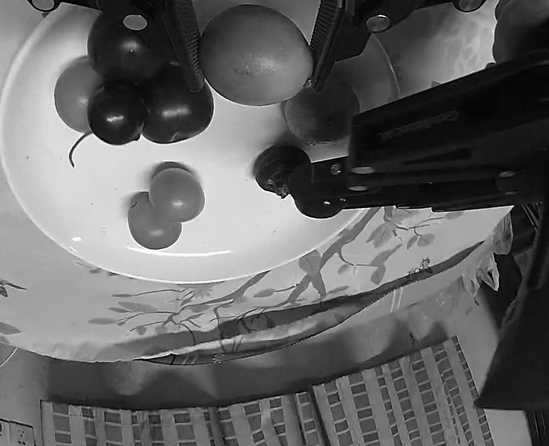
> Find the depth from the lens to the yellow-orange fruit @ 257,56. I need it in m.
Roughly 0.091m from the viewpoint.
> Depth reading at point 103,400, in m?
Estimated at 0.741m.
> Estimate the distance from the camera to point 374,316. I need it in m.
About 0.486m.
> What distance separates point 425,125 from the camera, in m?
Roughly 0.075m.
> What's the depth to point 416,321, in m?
Depth: 1.198m.
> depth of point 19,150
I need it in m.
Approximately 0.139m.
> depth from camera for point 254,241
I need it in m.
I'd estimate 0.284m.
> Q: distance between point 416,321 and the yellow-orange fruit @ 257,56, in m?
About 1.347m.
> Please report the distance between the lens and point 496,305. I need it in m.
It's 1.275m away.
